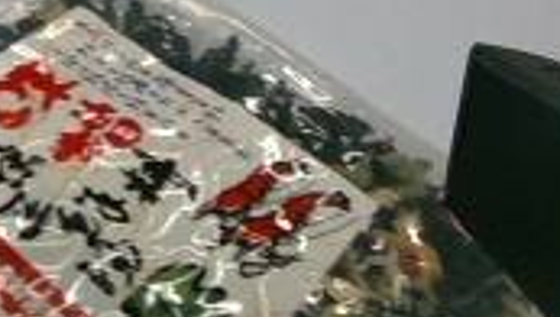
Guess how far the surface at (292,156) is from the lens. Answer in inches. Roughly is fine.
9in

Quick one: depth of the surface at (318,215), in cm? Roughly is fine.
20cm

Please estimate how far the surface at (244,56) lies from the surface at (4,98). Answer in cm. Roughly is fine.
9cm

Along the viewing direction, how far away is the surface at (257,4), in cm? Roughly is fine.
28cm

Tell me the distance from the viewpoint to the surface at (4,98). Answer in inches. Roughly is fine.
8in

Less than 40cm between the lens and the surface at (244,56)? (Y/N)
Y

